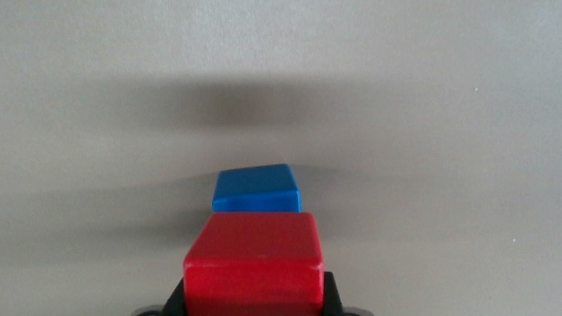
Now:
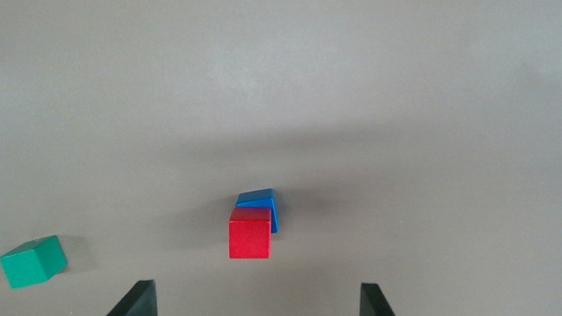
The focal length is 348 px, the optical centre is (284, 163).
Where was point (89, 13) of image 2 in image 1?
out of view
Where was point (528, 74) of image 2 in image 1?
out of view
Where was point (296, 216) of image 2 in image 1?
[328, 224]
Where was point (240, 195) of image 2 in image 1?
[220, 177]
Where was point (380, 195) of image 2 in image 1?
[489, 196]
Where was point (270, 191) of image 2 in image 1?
[286, 173]
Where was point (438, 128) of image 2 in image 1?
out of view
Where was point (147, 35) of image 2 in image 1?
out of view
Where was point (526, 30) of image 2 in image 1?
out of view
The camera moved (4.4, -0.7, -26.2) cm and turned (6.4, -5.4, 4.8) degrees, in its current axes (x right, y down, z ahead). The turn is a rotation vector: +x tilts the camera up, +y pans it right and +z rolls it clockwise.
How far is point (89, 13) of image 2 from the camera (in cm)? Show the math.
In image 1: out of view, so can't triangulate
Depth by eye ≈ 44.9 cm
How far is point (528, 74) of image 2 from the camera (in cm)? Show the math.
In image 1: out of view, so can't triangulate
Depth by eye ≈ 48.3 cm
